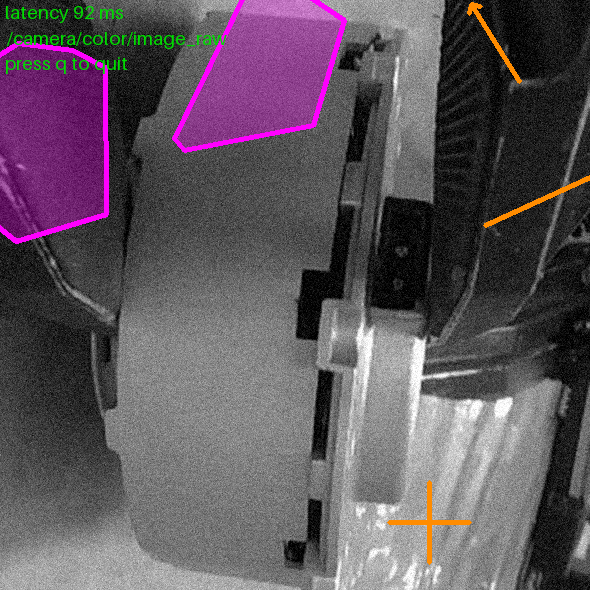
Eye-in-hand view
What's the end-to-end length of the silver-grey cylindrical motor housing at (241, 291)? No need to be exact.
9 cm.

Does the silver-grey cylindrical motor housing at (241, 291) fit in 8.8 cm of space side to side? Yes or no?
Yes.

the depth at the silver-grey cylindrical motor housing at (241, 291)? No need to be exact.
10 cm.

